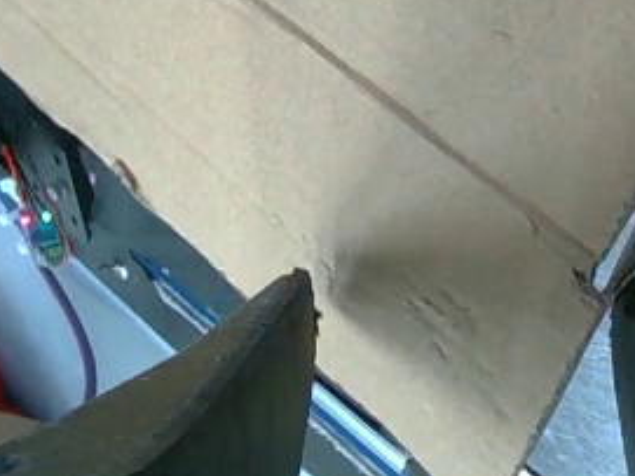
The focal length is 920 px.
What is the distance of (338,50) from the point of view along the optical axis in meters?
0.127

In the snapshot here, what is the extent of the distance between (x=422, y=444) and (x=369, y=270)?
0.032 metres

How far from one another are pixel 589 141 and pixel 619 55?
0.46 inches

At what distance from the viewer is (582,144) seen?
0.331 feet

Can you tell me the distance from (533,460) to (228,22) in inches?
7.78

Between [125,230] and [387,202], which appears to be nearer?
[387,202]

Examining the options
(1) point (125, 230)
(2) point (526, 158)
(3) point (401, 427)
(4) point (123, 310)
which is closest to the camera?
(2) point (526, 158)

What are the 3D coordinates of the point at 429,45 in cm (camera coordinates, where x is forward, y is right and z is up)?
(11.3, 1.4, 2.4)

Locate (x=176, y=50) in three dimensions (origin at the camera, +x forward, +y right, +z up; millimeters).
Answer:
(159, -23, 32)

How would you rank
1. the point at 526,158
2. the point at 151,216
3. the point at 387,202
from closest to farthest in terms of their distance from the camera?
the point at 526,158
the point at 387,202
the point at 151,216

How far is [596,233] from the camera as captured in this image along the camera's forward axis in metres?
0.105

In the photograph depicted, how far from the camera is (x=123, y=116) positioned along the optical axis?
7.23 inches

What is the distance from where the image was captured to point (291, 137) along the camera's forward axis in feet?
0.475

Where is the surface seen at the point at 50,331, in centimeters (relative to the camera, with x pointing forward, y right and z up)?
(70.1, -18.9, -6.6)

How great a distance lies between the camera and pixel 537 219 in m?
0.111

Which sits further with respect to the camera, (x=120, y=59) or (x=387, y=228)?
(x=120, y=59)

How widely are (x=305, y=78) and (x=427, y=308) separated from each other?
38 mm

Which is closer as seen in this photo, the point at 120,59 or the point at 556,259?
the point at 556,259

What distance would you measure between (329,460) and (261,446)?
309 mm

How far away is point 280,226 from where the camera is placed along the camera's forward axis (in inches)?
6.24

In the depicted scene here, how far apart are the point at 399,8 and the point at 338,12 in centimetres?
1.2

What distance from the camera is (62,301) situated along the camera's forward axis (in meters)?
0.573

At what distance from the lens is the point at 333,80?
131 millimetres
